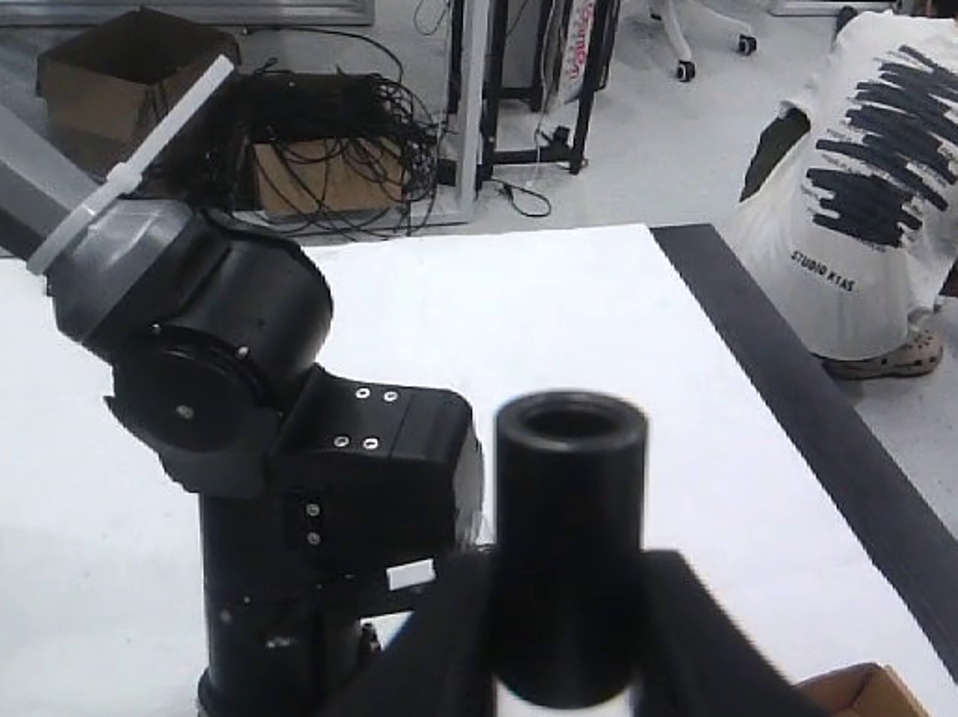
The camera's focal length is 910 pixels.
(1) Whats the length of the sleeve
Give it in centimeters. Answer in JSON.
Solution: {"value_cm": 3.7}
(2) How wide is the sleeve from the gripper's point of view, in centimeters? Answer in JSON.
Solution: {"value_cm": 1.7}
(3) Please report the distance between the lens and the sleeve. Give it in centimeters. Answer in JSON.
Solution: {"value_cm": 10.1}
